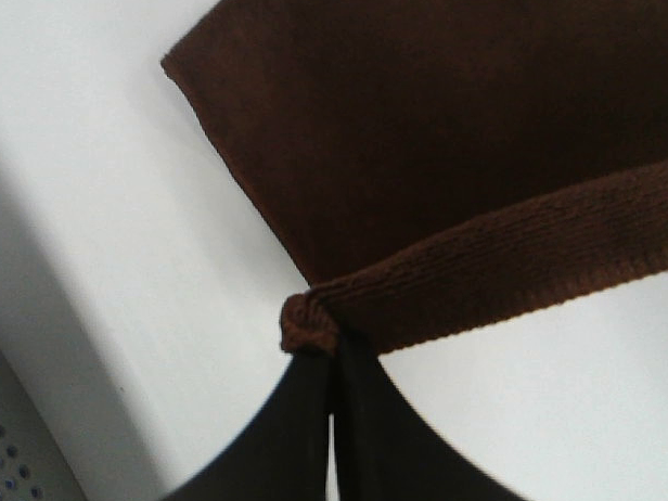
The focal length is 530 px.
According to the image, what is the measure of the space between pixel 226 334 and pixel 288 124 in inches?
4.28

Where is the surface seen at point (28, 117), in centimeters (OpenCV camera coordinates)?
(-15.1, -6.6, 26.3)

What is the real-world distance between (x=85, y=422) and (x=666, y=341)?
11.48 inches

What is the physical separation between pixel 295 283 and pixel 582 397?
154mm

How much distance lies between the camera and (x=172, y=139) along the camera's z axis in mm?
265

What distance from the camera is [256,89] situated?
0.250 metres

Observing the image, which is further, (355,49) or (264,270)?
(264,270)

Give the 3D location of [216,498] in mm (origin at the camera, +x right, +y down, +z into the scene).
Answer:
(-13, 28, 62)

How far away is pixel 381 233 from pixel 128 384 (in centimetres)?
14.7

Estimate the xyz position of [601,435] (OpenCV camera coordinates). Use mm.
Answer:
(133, 92, 274)

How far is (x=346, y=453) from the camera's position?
0.307 feet

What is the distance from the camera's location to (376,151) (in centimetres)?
24.7

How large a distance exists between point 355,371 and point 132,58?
227mm

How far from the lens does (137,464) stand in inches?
10.77

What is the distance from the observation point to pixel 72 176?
0.265 meters

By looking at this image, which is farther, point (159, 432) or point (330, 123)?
point (159, 432)

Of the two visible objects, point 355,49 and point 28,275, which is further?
point 28,275

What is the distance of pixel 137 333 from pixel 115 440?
0.180ft

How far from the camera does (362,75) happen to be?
24.2 centimetres

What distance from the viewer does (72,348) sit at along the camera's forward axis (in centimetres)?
27.0

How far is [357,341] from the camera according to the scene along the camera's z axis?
0.367 feet
